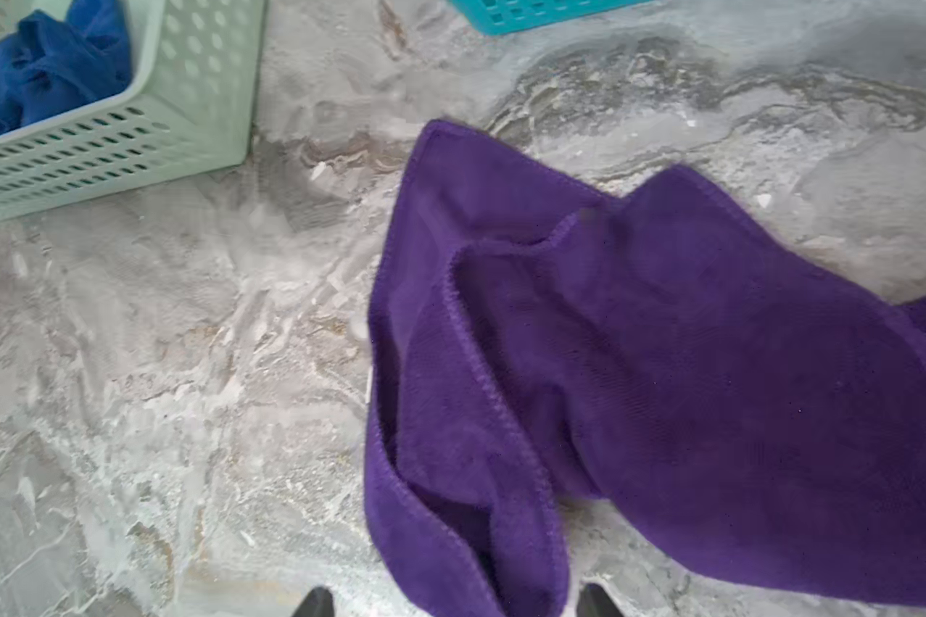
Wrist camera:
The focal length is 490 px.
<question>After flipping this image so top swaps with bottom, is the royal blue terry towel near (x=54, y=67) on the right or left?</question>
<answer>Left</answer>
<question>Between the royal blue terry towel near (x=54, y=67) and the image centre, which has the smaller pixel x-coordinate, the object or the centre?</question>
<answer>The object</answer>
